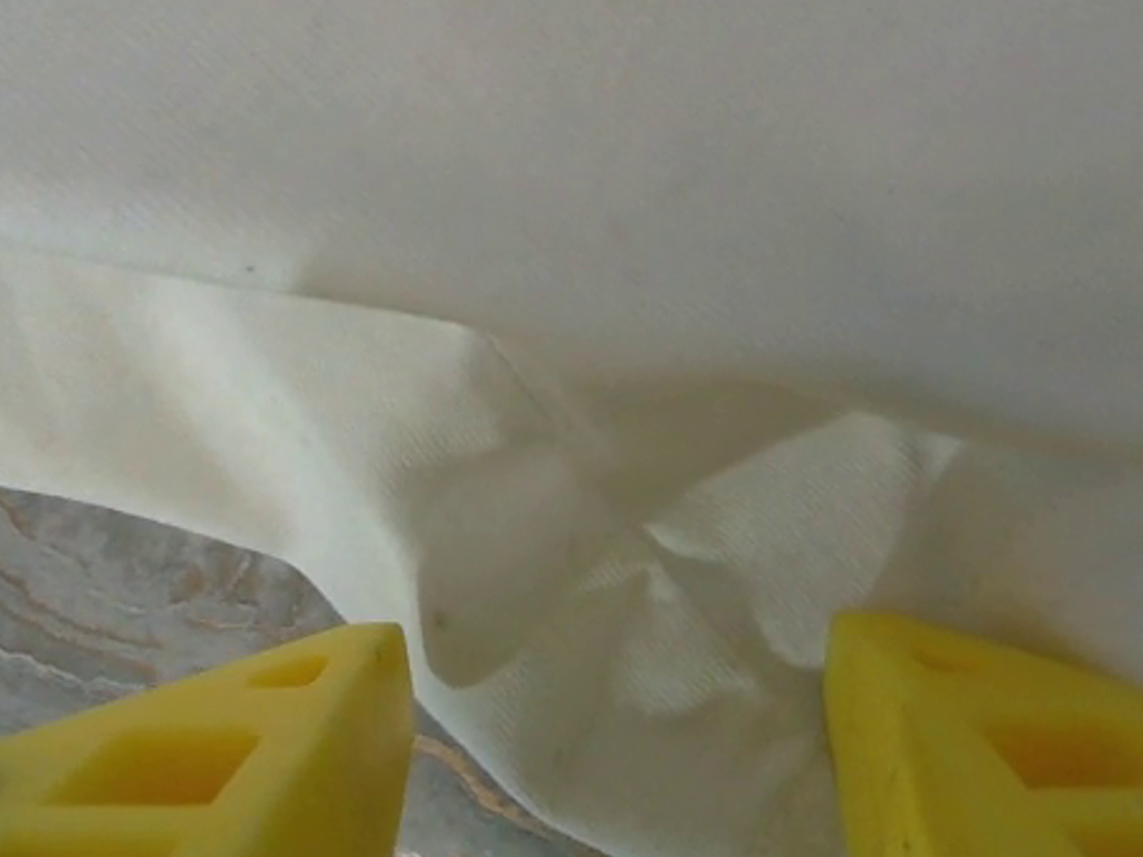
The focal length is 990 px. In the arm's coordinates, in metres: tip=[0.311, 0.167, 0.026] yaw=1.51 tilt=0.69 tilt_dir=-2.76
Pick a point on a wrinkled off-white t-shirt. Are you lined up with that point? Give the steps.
Wrinkled off-white t-shirt: pixel (641, 178)
Going straight down, the gripper lands at: (651, 646)
Gap right in the picture ≈ 0.001 m
Gap up in the picture ≈ 0.049 m
Picture right, in the arm's axes = (cos(yaw), sin(yaw)) = (cos(1.51), sin(1.51)) = (0.061, 0.998)
Picture up, in the arm's axes = (-sin(yaw), cos(yaw)) = (-0.998, 0.061)
Move = gap right × picture right + gap up × picture up = 0.001 × (0.061, 0.998) + 0.049 × (-0.998, 0.061) = (-0.049, 0.004) m
New position = tip + move = (0.311, 0.167) + (-0.049, 0.004) = (0.262, 0.171) m
Length of the move = √((-0.049)² + 0.004²) = 0.049 m
Lined up (within 0.02 m)? 0.049 ≥ 0.02, so no
